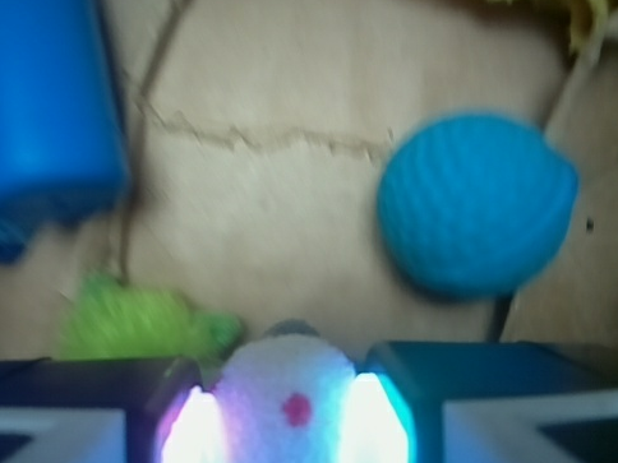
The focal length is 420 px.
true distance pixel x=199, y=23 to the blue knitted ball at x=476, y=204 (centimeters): 9.0
